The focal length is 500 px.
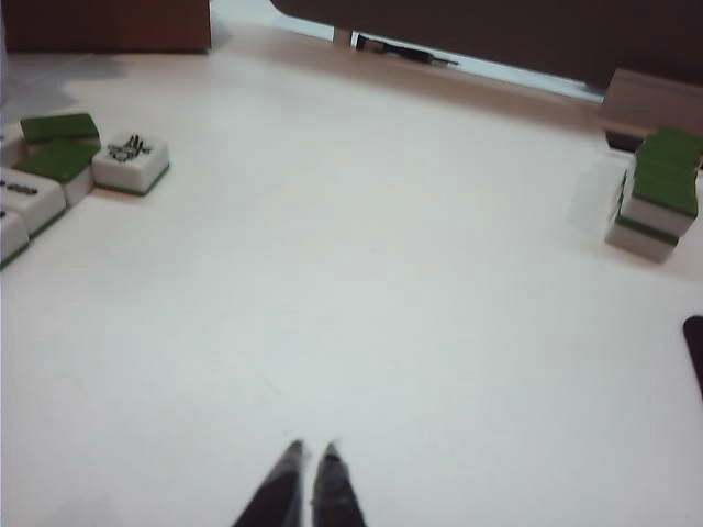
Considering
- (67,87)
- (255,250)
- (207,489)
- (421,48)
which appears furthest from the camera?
(421,48)

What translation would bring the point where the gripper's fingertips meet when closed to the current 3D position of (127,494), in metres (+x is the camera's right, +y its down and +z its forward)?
(-0.077, 0.048, 0.092)

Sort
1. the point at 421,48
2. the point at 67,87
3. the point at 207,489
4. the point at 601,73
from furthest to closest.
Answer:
1. the point at 421,48
2. the point at 601,73
3. the point at 67,87
4. the point at 207,489

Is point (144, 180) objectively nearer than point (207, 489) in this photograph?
No

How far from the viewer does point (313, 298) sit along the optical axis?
280mm

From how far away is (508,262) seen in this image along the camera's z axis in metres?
0.335

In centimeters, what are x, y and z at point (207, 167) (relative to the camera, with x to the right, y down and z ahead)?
(-11.3, -7.2, 36.8)

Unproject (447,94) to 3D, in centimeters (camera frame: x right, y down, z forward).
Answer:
(9.7, -19.1, 56.1)

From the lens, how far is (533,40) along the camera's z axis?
1.894 ft

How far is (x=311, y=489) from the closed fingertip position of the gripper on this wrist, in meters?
0.116

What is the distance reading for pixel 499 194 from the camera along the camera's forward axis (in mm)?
405

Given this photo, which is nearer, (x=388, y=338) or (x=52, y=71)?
(x=388, y=338)

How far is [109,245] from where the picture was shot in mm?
288

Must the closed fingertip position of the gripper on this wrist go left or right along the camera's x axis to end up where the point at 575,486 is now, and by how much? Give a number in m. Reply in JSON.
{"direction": "right", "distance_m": 0.102}

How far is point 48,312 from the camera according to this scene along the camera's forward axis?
245mm

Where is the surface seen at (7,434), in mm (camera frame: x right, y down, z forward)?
(-139, 67, 196)

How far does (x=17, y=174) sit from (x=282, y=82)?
28.7 centimetres

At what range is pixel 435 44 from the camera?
605mm

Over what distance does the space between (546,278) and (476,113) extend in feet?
0.864

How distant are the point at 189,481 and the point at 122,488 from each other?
0.024 m

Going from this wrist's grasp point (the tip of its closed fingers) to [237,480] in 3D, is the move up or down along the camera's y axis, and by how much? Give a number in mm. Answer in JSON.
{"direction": "down", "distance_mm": 47}

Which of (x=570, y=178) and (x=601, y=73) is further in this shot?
(x=601, y=73)

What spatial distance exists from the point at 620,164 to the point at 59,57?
549 mm

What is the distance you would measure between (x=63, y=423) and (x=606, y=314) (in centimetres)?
29.5

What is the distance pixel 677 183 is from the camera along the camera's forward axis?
366 mm

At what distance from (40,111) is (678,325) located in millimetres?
484

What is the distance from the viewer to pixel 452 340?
0.272 metres
